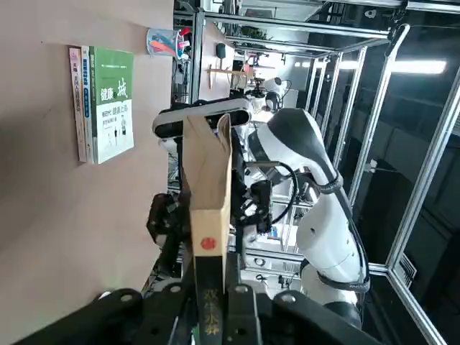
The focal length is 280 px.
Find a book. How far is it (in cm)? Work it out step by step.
Position in the image: (111, 75)
Edges: (111, 49), (111, 157)
Size in the image = 157 - 49 = 108 px
True size ≈ 23.6 cm
Distance = focal length × true size / size in the image = 280 × 23.6 / 108 = 61.2 cm
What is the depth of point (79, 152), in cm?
59.4
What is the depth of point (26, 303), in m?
0.499
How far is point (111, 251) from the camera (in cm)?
81.4
